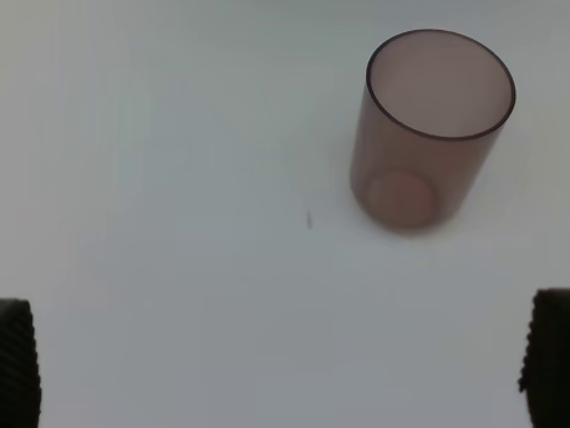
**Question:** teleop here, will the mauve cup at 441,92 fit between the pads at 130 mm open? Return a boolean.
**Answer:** True

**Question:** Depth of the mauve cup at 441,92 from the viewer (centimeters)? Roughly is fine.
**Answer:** About 39 cm.

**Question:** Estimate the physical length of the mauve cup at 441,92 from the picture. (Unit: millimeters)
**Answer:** About 103 mm.

